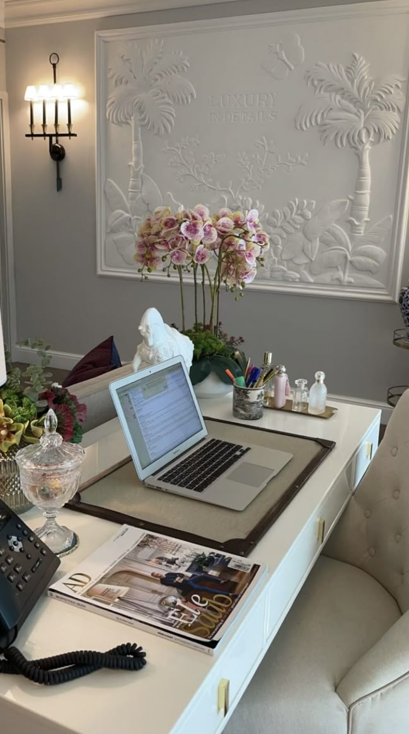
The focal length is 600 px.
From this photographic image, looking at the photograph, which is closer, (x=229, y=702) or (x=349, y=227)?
(x=229, y=702)

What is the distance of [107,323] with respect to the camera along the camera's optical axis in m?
4.53

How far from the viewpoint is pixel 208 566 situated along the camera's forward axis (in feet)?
3.27

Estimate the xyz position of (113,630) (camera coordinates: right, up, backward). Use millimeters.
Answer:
(-131, -378, -868)

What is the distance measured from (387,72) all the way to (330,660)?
3.16 meters

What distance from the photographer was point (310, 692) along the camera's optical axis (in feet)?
3.67

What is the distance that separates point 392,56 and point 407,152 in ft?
1.71

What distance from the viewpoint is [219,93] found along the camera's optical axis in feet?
12.4

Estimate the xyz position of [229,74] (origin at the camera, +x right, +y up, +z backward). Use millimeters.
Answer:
(156, 1816, -3733)

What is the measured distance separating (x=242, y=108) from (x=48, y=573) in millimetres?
3415

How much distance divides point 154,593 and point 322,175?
124 inches

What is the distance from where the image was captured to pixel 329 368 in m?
3.86

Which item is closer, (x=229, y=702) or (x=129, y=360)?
(x=229, y=702)

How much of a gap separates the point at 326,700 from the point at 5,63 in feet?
15.7

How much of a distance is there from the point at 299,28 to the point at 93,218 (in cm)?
186

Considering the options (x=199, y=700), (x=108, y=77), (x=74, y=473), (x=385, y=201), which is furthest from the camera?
(x=108, y=77)

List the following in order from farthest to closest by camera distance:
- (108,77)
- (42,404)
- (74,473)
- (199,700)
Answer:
(108,77)
(42,404)
(74,473)
(199,700)

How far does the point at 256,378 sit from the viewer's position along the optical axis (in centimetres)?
175

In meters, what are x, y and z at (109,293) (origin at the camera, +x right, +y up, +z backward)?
(-0.70, 0.54, -4.46)

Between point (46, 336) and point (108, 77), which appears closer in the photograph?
point (108, 77)

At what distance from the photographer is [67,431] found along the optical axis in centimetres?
120

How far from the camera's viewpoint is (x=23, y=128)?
4536mm

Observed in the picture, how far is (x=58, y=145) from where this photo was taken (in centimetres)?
438
